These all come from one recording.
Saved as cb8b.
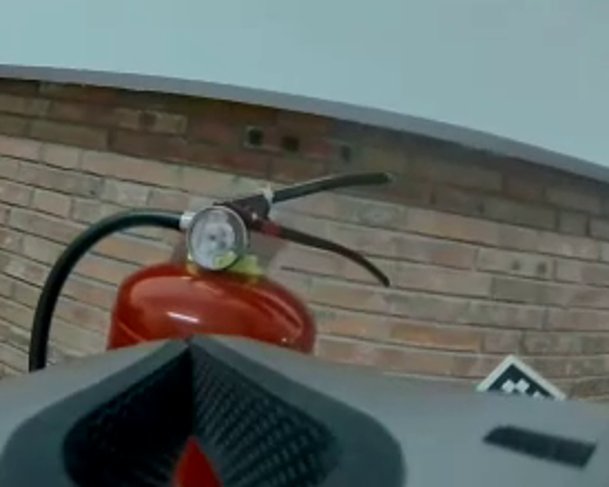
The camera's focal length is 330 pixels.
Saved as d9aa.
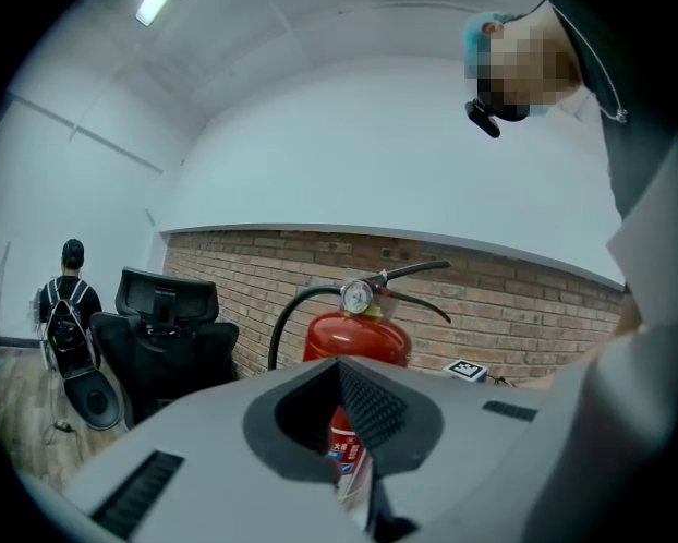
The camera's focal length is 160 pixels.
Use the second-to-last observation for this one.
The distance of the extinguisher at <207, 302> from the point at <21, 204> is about 751 mm.
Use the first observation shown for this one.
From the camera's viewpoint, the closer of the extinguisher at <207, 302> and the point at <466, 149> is the extinguisher at <207, 302>.
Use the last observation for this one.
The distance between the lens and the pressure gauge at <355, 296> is 181 mm.
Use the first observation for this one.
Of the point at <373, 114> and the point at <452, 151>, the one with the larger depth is the point at <452, 151>.
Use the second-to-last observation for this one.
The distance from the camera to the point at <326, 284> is 727 mm.
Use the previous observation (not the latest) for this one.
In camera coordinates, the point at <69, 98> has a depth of 603 mm.
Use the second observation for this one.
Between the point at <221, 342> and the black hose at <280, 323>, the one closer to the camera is the black hose at <280, 323>.
